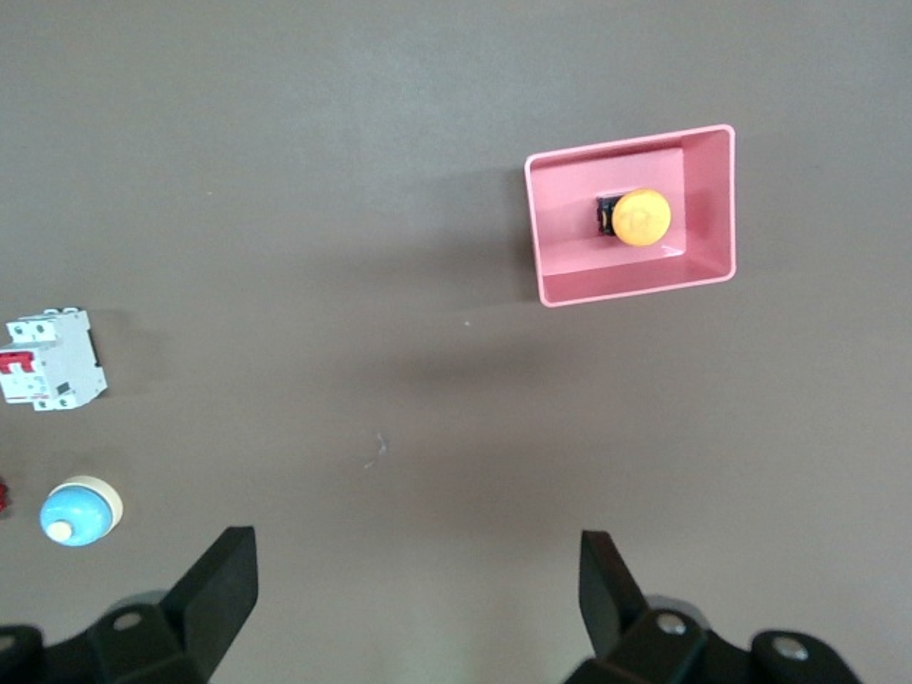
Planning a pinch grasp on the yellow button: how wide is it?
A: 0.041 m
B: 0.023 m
A: 0.041 m
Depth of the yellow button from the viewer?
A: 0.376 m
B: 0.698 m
A: 0.376 m
